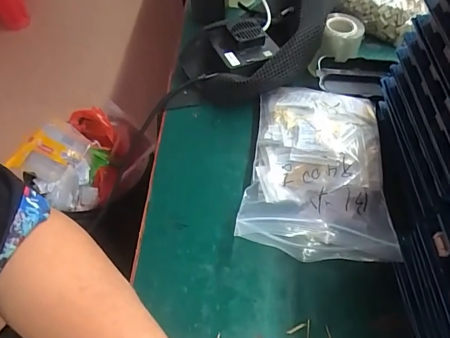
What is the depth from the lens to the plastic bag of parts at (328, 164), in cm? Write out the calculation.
Edges: (309, 88), (309, 262)
Actual size across the line of sight ≈ 17.6 cm
Apparent size = 262 - 88 = 174 px
Focal length ≈ 390 px
Depth = focal length × actual size / apparent size = 390 × 17.6 / 174 = 39.4 cm
